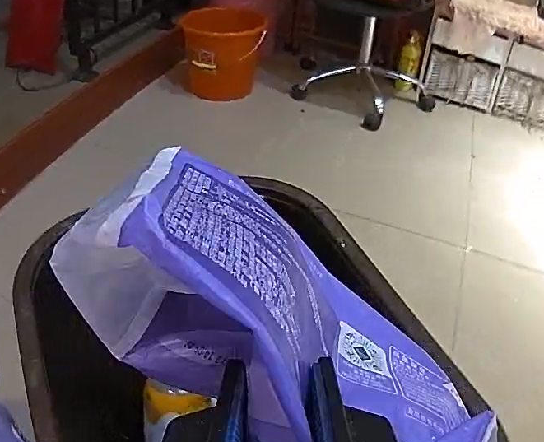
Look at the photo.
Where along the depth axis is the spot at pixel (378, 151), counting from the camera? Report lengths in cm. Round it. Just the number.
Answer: 148
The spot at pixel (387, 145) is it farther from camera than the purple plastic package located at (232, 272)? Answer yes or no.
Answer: yes
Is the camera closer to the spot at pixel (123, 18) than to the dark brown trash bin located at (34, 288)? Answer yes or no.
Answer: no
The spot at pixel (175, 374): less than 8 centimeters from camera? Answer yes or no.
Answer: no
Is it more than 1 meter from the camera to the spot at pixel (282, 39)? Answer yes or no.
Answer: yes
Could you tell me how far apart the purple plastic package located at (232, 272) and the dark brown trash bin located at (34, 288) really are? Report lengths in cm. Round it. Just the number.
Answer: 21
